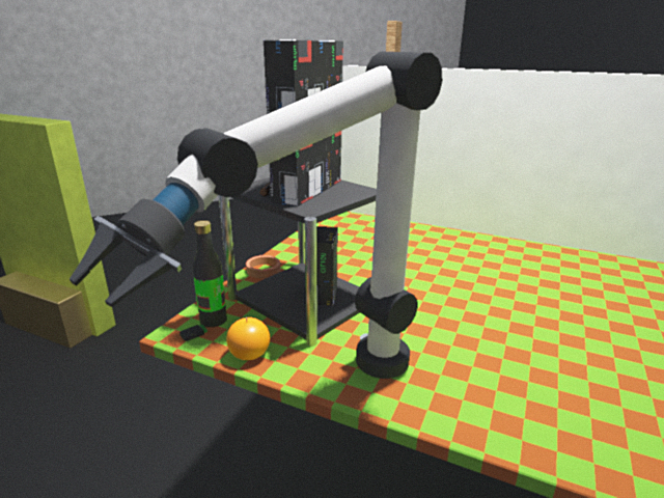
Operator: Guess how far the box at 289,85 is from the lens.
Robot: 80.2 centimetres
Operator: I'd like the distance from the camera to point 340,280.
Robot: 116.5 centimetres
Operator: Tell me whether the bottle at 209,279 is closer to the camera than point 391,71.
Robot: no
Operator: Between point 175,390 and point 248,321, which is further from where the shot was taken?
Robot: point 175,390
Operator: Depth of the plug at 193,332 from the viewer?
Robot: 95.3 centimetres
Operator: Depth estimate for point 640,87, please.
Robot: 118.3 centimetres
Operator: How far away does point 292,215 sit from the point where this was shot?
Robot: 86.4 centimetres
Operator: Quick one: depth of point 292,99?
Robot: 81.0 centimetres
